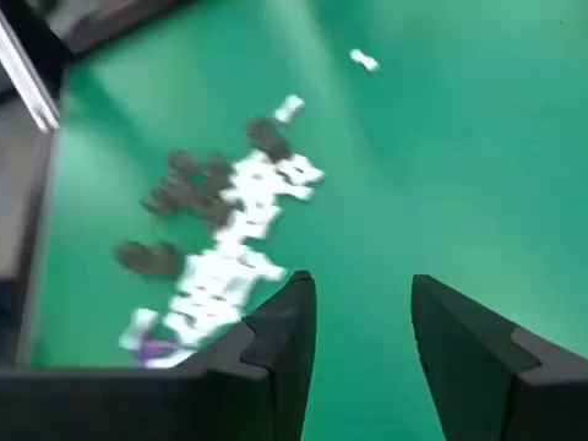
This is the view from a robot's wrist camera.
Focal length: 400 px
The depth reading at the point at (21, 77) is 45.3 centimetres.
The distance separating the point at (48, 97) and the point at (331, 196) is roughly 38.4 centimetres.
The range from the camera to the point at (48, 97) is 46.6 centimetres.
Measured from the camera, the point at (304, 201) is 26.3 centimetres away.
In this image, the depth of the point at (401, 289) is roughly 21.2 centimetres.
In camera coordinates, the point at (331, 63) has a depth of 33.7 centimetres.
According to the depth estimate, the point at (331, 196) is 25.8 centimetres from the camera.
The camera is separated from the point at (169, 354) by 23.1 centimetres.
